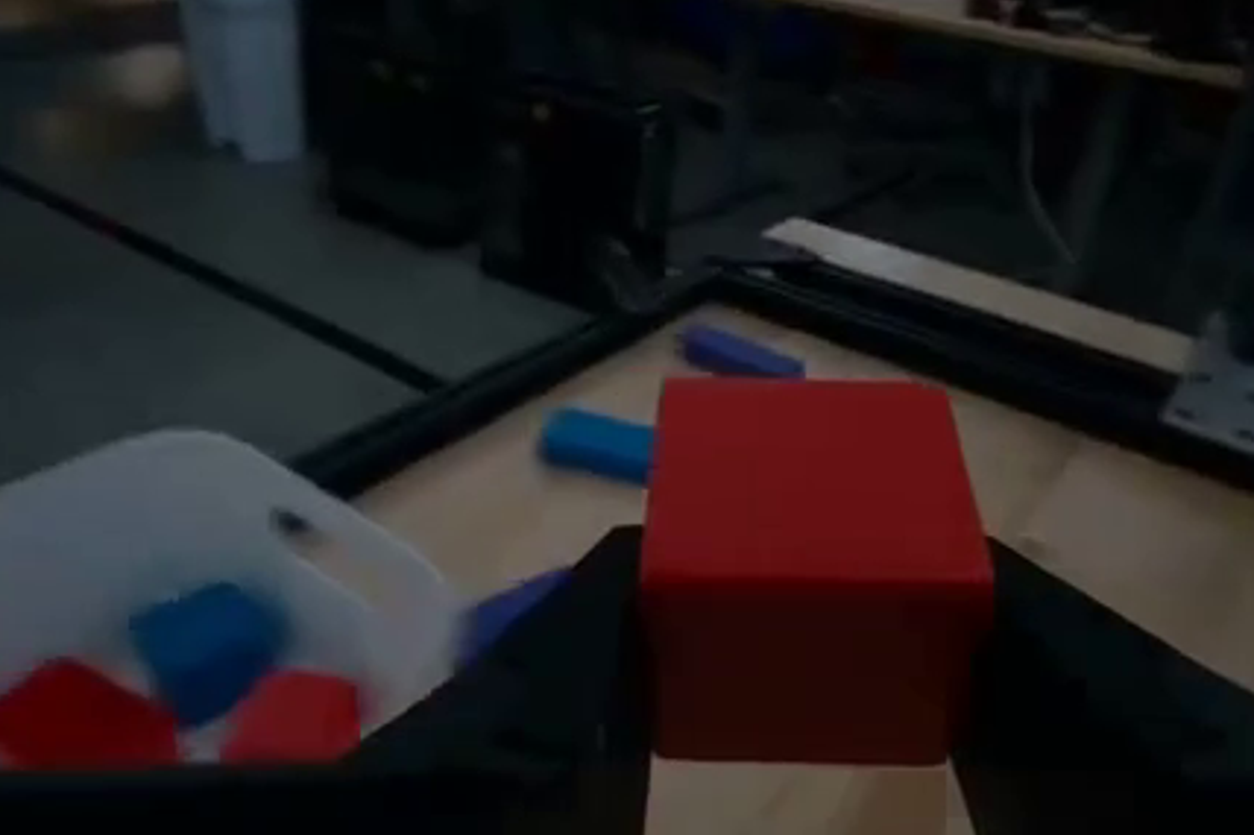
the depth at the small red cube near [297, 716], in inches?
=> 10.8
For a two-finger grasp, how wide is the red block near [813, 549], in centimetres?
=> 3.1
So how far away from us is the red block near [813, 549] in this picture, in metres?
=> 0.086
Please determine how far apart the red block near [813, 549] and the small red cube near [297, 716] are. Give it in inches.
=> 9.4
